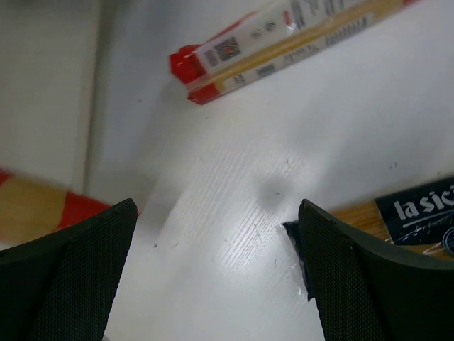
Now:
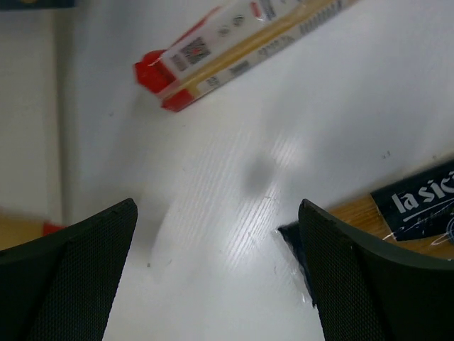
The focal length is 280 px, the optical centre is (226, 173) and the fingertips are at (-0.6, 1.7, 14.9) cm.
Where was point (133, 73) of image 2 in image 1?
[167, 63]
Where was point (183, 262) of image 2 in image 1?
[189, 246]
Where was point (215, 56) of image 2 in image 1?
[245, 56]
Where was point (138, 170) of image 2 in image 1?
[157, 156]
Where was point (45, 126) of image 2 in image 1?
[79, 103]
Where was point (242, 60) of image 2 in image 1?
[269, 62]
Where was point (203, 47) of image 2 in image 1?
[235, 47]
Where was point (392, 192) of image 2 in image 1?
[395, 200]
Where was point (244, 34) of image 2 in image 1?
[273, 39]
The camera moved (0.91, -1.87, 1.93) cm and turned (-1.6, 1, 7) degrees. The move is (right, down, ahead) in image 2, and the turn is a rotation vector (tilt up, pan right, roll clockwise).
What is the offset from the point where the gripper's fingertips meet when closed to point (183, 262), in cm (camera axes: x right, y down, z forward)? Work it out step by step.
Match in image 1: (189, 246)
Lens distortion: small
Without the rotation = (189, 246) rotated by (1.6, -1, -7) degrees = (193, 242)
Parallax in y = 242 - 262 = -20 px
Pixels from centre = 242 - 173 = 69 px
Depth = (focal length · move down - pixels from centre · move ahead) / parallax = (280 · (-1.87) - 69 · 1.93) / (-20) = (-523.6 - 133.17) / (-20) = -656.77 / (-20) = 32.8 cm
Right of the camera ≈ -5.2 cm
Down from the camera ≈ 10.6 cm
From the fingertips = (right, down, depth) - fingertips = (-5.2, 10.6, 32.8) - (-0.6, 1.7, 14.9) = (-4.6, 8.9, 17.9) cm
Between the fingers? no
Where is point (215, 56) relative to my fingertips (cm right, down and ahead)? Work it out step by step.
Match in image 1: (245, 56)
Lens distortion: small
Without the rotation = (245, 56) rotated by (1.6, -1, -7) degrees = (225, 46)
Parallax in x = 225 - 215 = 10 px
Pixels from centre = 225 - 226 = -1 px
Depth = (focal length · move right - pixels from centre · move ahead) / parallax = (280 · 0.91 - (-1) · 1.93) / 10 = (254.8 - (-1.93)) / 10 = 256.73 / 10 = 25.7 cm
Right of the camera = (x - centre x) · depth / focal length = (215 - 226) · 25.7 / 280 = -1.0 cm
Down from the camera = (y - centre y) · depth / focal length = (56 - 173) · 25.7 / 280 = -10.7 cm
From the fingertips = (right, down, depth) - fingertips = (-1.0, -10.7, 25.7) - (-0.6, 1.7, 14.9) = (-0.4, -12.4, 10.8) cm
Between the fingers? no
